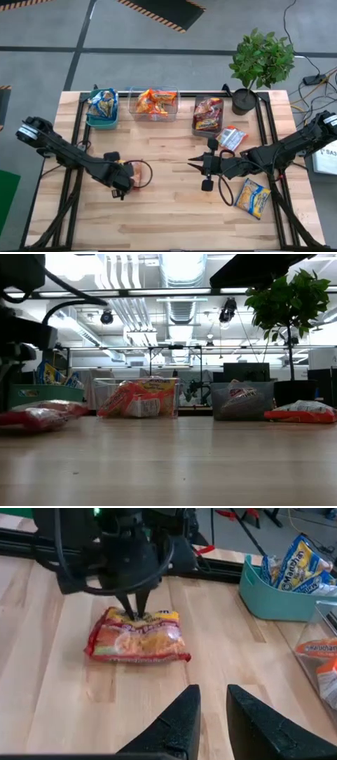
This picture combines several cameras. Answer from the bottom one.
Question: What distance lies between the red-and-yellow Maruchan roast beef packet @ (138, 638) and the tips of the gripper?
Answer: 279 millimetres.

